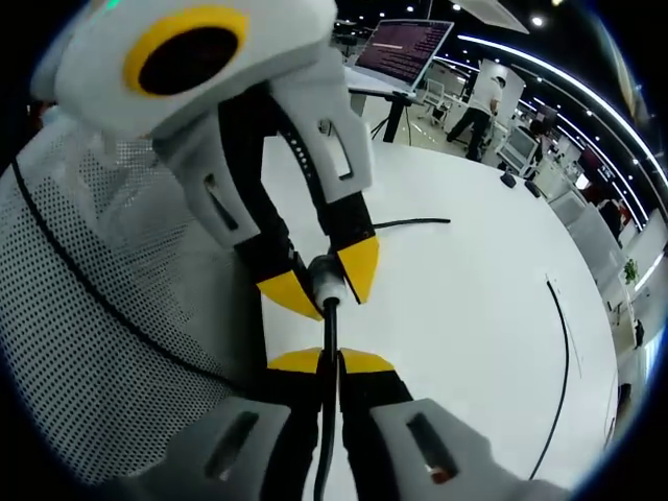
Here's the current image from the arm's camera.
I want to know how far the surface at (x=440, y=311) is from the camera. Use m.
about 0.239m
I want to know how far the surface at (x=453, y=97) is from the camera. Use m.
about 3.109m
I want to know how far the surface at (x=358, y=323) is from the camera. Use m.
about 0.217m
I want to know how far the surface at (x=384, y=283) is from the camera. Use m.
about 0.251m
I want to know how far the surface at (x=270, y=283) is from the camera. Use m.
about 0.108m
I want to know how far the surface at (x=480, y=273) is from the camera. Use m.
about 0.289m
